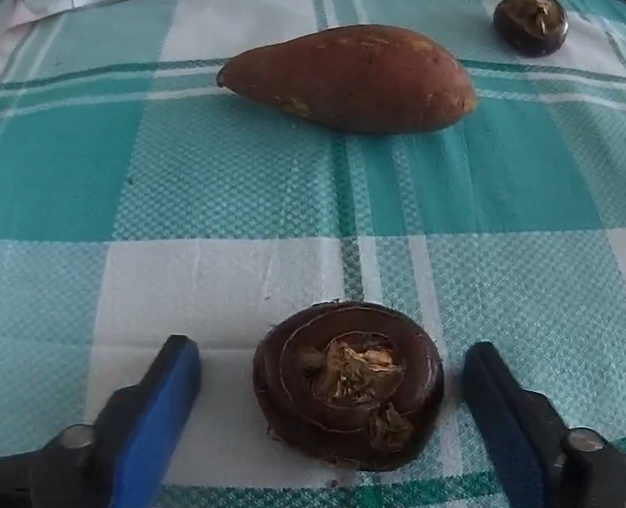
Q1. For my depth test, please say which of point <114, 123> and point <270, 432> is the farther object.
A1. point <114, 123>

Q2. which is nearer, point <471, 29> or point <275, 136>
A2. point <275, 136>

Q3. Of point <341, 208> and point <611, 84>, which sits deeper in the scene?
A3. point <611, 84>

